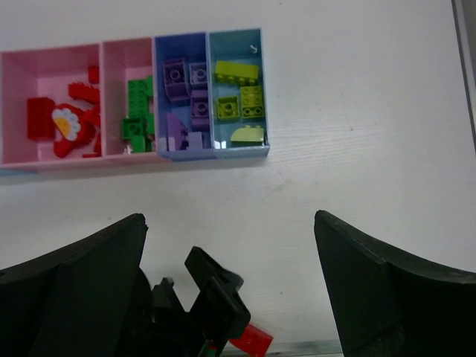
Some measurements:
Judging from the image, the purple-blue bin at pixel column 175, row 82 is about 6.0 centimeters long.
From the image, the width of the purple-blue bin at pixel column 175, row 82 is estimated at 3.3 centimeters.
